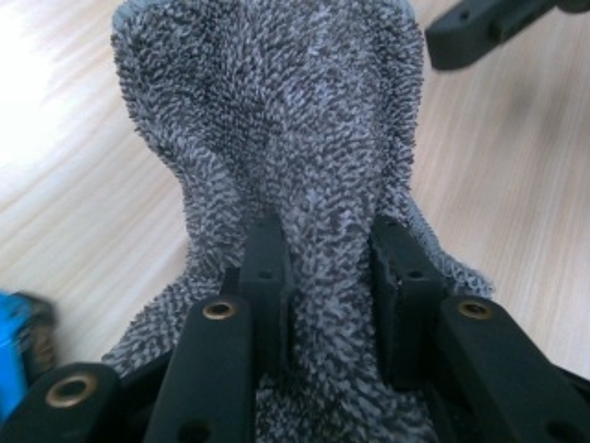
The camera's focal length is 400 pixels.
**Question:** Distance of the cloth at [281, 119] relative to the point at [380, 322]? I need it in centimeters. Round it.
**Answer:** I get 5 centimetres.

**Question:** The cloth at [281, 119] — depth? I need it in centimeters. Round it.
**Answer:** Approximately 9 centimetres.

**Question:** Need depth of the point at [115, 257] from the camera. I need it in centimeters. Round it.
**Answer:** It's roughly 18 centimetres from the lens.

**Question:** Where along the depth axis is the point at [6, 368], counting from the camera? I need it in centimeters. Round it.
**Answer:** Somewhere near 13 centimetres.

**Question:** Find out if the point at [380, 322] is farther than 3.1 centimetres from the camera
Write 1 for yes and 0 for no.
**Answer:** 1

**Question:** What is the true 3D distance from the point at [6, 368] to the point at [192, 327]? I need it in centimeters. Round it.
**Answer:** About 10 centimetres apart.

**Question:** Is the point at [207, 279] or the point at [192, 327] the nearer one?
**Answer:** The point at [192, 327].

